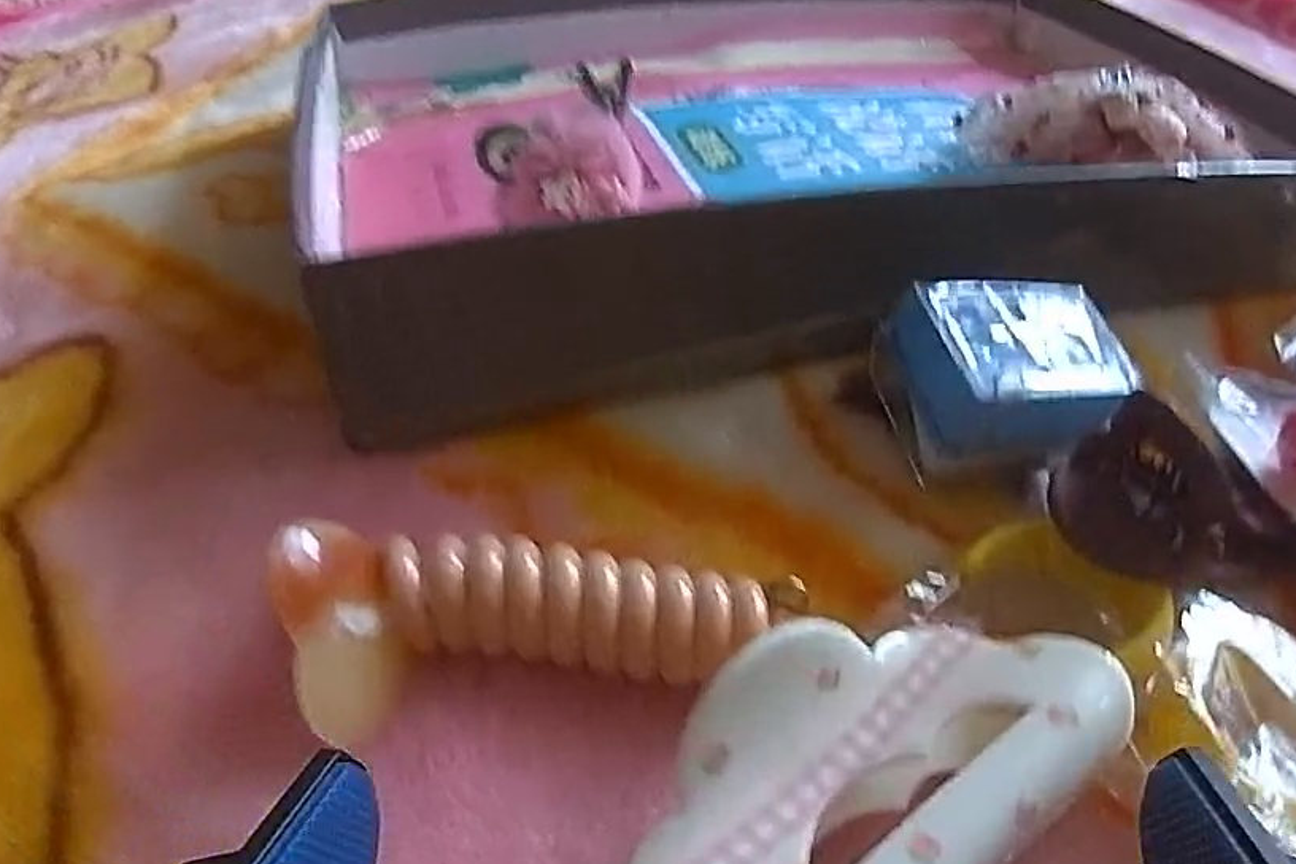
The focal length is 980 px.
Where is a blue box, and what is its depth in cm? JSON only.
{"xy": [1002, 372], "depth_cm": 16.5}
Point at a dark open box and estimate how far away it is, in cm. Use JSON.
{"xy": [756, 285], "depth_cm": 17.9}
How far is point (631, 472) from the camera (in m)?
0.175
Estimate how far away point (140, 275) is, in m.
0.223
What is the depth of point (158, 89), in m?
0.348
